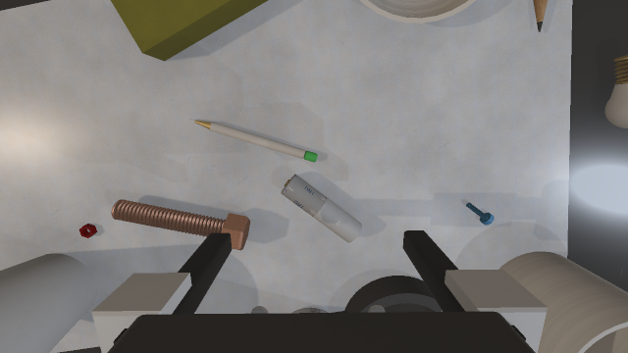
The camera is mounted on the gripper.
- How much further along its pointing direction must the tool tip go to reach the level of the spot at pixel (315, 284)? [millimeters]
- ~61 mm
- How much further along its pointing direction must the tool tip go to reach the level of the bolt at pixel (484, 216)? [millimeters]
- ~56 mm
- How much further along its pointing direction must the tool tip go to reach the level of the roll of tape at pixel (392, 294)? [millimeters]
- ~38 mm
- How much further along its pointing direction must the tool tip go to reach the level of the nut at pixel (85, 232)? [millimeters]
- ~61 mm
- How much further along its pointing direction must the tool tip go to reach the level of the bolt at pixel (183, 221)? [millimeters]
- ~45 mm
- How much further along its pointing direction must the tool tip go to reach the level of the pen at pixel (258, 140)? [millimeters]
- ~58 mm
